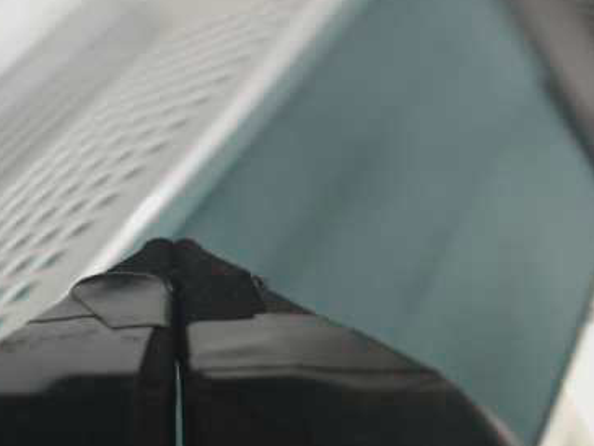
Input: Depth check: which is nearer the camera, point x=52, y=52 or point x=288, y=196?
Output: Point x=52, y=52
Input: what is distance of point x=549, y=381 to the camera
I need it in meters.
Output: 0.736 m
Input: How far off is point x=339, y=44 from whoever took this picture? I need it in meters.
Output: 0.656 m
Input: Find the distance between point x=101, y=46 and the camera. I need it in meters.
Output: 0.494 m
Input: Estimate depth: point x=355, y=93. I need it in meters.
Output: 0.654 m
